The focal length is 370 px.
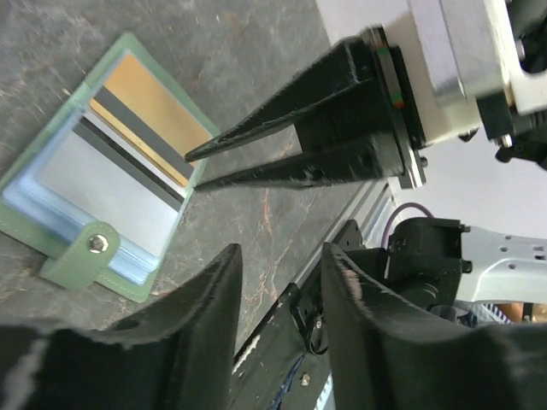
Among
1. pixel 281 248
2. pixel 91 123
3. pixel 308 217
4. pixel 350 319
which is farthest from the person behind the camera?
pixel 308 217

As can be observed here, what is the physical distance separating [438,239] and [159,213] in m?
0.271

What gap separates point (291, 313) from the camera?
36.9 cm

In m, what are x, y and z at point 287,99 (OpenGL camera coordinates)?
(0.007, 0.055, -0.194)

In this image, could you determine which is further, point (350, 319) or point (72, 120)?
point (72, 120)

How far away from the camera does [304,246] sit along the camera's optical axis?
41.6 cm

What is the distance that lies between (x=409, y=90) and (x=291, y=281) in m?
0.256

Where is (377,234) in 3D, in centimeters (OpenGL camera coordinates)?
(17.0, -4.8, -60.0)

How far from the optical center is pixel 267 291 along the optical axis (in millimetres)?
348

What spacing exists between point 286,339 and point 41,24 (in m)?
0.312

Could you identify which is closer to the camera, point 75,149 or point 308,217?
point 75,149

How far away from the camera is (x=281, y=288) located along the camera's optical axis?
14.47 inches

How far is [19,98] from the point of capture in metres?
0.205

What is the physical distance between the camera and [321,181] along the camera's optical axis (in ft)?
0.649

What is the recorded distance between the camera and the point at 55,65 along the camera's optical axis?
22.4cm

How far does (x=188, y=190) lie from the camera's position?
281 millimetres

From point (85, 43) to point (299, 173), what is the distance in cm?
16.7
